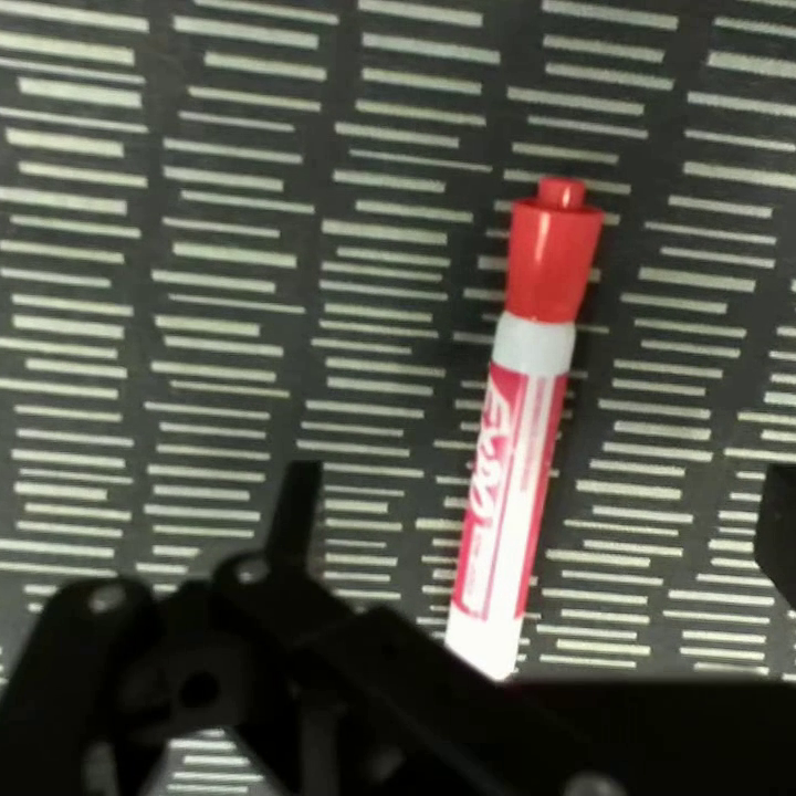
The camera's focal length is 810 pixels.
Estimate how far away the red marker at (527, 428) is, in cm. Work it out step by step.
Real size: about 1.8 cm
Opposite edges: (481, 419), (558, 434)
Apparent size = sqrt((558 - 481)^2 + (434 - 419)^2) = 78 px
Depth = focal length * real size / apparent size = 810 * 1.8 / 78 = 18.7 cm
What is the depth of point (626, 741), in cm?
8.6
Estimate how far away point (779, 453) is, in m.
0.204
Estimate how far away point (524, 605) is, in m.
0.207
